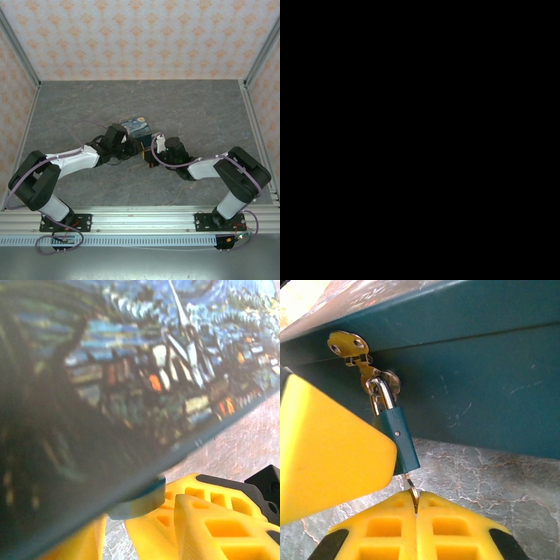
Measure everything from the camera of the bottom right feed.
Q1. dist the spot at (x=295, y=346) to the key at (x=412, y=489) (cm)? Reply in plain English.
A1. About 10.1 centimeters.

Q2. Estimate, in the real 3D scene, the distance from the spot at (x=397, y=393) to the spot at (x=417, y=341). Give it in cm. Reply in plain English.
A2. That's roughly 3.0 centimeters.

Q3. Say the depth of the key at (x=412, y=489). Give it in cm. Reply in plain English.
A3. Approximately 9.1 centimeters.

